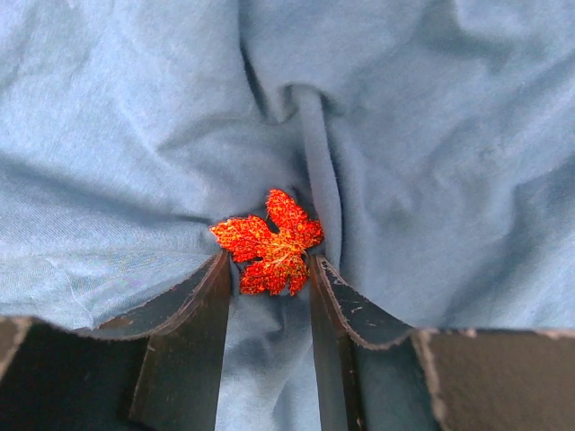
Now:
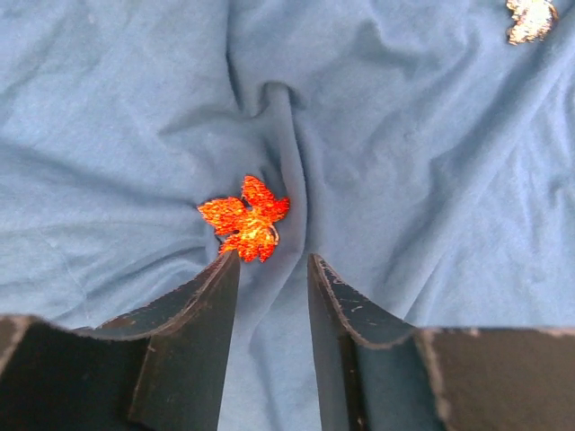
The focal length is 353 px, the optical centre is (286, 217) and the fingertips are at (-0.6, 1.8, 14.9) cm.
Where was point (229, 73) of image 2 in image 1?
[245, 69]
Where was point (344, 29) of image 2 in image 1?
[405, 4]
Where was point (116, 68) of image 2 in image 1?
[109, 65]
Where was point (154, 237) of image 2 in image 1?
[166, 261]
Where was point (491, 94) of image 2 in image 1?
out of view
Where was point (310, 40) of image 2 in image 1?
[353, 23]
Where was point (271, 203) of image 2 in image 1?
[303, 224]
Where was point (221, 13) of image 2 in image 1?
out of view
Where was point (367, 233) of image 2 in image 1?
[416, 277]
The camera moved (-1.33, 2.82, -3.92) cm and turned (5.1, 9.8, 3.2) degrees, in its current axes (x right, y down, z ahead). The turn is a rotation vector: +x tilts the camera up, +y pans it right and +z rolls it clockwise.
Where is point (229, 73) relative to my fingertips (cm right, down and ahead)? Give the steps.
Match in image 1: (245, 69)
Lens distortion: small
With the camera's turn undone = (245, 69) rotated by (-5.1, -9.8, -3.2) degrees = (177, 104)
Disparity in x = 177 - 229 = -52 px
Pixels from centre = 177 - 286 = -109 px
Depth = (focal length × move right - pixels from centre × move ahead) / disparity = (353 × (-1.33) - (-109) × (-3.92)) / (-52) = (-469.49 - 427.28) / (-52) = -896.77 / (-52) = 17.2 cm
Right of the camera = (x - centre x) × depth / focal length = (229 - 286) × 17.2 / 353 = -2.8 cm
Down from the camera = (y - centre y) × depth / focal length = (73 - 217) × 17.2 / 353 = -7.0 cm
From the fingertips = (right, down, depth) - fingertips = (-2.8, -7.0, 17.2) - (-0.6, 1.8, 14.9) = (-2.2, -8.8, 2.3) cm
Between the fingers? no
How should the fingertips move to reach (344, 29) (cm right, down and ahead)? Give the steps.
Match in image 1: (405, 4)
Lens distortion: small
With the camera's turn undone = (405, 4) rotated by (-5.1, -9.8, -3.2) degrees = (327, 48)
Disparity in y = 48 - 29 = 19 px
Pixels from centre = 48 - 217 = -169 px
Depth = (focal length × move down - pixels from centre × move ahead) / disparity = (353 × 2.82 - (-169) × (-3.92)) / 19 = (995.46 - 662.48) / 19 = 332.98 / 19 = 17.5 cm
Right of the camera ≈ 2.9 cm
Down from the camera ≈ -9.5 cm
From the fingertips = (right, down, depth) - fingertips = (2.9, -9.5, 17.5) - (-0.6, 1.8, 14.9) = (3.5, -11.3, 2.6) cm
Between the fingers? no
